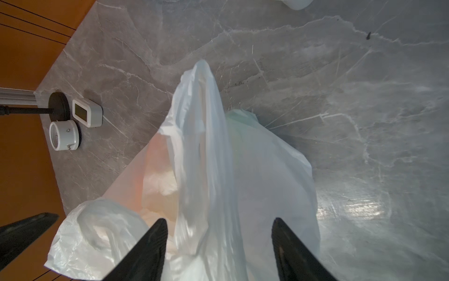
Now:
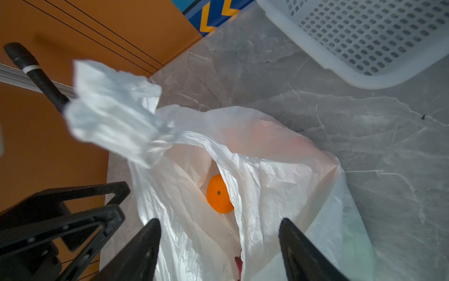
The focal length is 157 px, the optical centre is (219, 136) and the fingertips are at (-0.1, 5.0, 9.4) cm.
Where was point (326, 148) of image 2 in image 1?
[267, 100]
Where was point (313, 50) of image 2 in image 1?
out of view
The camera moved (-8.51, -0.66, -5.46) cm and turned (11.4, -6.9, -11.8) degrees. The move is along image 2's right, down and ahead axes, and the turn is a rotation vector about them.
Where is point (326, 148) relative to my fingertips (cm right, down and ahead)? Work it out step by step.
Same point in image 1: (267, 100)
Lens distortion: small
Corrected for the turn = (267, 100) rotated by (-11.4, 6.9, 11.8) degrees = (291, 143)
Parallax in x = 291 − 326 = -35 px
Pixels from centre = 291 − 219 = 72 px
Depth = (focal length × move right − pixels from centre × move ahead) / parallax = (157 × (-8.51) − 72 × (-5.46)) / (-35) = (-1336.07 − (-393.12)) / (-35) = -942.95 / (-35) = 26.9 cm
Right of the camera = (x − centre x) × depth / focal length = (326 − 219) × 26.9 / 157 = 18.3 cm
Down from the camera = (y − centre y) × depth / focal length = (148 − 136) × 26.9 / 157 = 2.1 cm
Offset = (right, down, depth) − fingertips = (18.3, 2.1, 26.9) − (-0.1, 5.0, 9.4) = (18.4, -2.9, 17.5) cm
Between the fingers? no
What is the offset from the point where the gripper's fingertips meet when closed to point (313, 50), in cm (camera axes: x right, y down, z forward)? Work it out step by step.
Same point in image 1: out of view, so can't triangulate
Depth ≈ 20.8 cm
Right of the camera ≈ 12.5 cm
Down from the camera ≈ -10.6 cm
Offset = (right, down, depth) − fingertips = (12.5, -10.6, 20.8) − (-0.1, 5.0, 9.4) = (12.6, -15.6, 11.4) cm
Between the fingers? no
